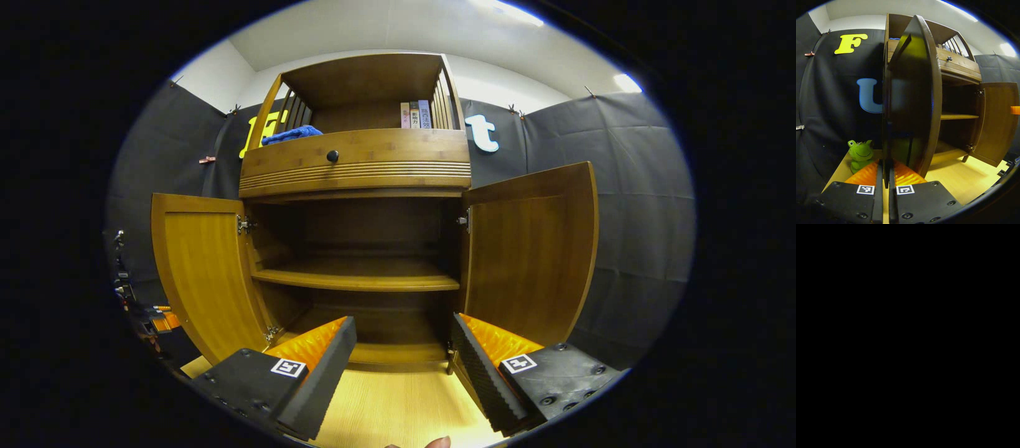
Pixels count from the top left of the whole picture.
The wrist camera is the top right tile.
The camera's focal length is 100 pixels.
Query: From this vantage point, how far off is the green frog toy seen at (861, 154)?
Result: approximately 406 mm
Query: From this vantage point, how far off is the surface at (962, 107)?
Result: approximately 644 mm
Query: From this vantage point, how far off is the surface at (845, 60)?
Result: approximately 578 mm
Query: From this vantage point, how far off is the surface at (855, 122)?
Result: approximately 694 mm
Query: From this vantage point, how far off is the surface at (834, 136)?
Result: approximately 638 mm
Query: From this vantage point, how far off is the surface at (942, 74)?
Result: approximately 391 mm
